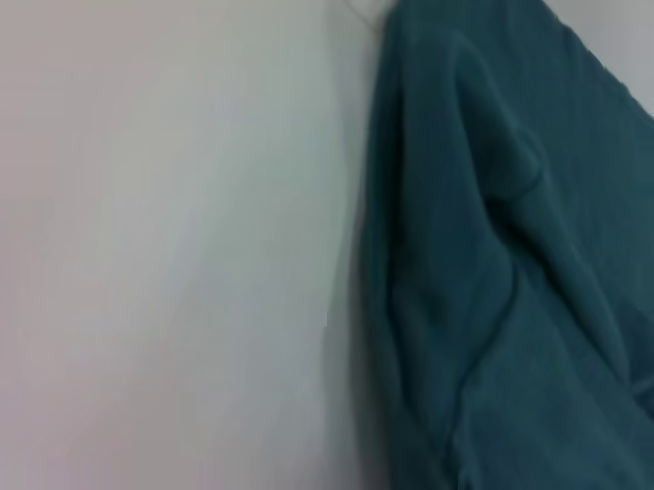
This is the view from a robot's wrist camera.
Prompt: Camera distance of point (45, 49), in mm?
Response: about 179 millimetres

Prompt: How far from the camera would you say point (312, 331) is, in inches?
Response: about 8.2 inches

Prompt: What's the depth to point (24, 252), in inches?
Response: about 6.1 inches

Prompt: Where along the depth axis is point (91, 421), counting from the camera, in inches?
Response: about 6.0 inches

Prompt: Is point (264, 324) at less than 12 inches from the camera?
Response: yes

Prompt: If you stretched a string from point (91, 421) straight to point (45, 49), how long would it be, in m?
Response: about 0.104 metres

